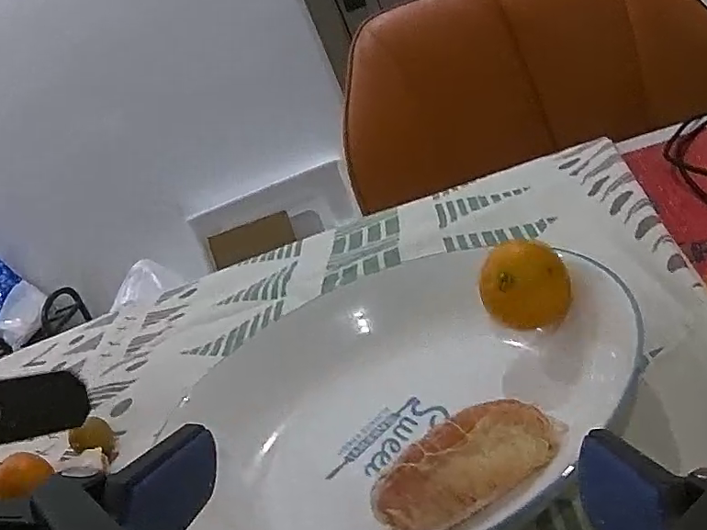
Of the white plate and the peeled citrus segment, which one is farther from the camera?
the white plate

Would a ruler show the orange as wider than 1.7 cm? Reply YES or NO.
YES

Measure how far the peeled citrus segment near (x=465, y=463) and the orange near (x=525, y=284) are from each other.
approximately 8.5 cm

